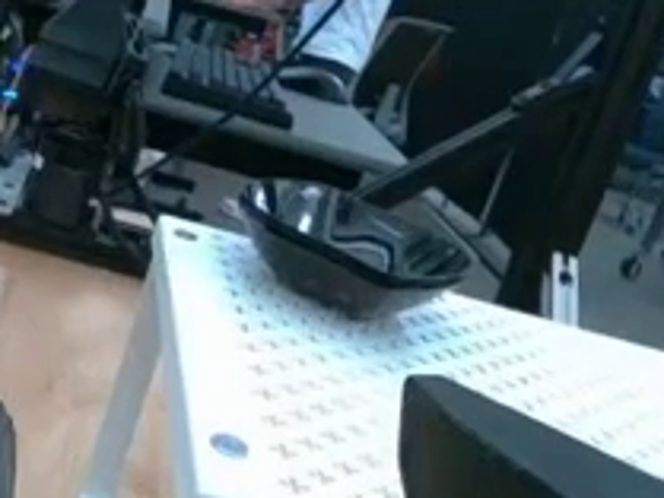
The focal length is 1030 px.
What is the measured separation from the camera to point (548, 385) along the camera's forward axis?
0.382 metres

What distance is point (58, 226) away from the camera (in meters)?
0.749

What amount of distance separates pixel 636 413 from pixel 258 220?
0.147 m

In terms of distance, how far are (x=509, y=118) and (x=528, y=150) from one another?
0.133 ft

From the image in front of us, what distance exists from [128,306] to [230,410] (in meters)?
0.452

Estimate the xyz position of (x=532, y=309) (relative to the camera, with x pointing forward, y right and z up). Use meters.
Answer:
(0.816, 0.142, -0.045)

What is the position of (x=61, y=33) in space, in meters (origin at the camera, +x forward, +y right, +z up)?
(0.700, -0.189, 0.152)

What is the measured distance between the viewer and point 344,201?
0.390m

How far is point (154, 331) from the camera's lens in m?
0.405

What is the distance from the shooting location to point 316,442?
0.867 ft

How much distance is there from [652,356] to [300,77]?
1.244 meters

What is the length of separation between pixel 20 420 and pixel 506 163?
1.528 ft

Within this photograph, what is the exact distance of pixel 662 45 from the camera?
784mm

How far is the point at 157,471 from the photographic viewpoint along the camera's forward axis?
0.498m

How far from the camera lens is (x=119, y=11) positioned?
696 millimetres

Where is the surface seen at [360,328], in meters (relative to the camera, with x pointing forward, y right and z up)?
(0.365, 0.008, -0.027)

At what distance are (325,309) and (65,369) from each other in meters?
0.255

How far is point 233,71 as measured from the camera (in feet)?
4.524
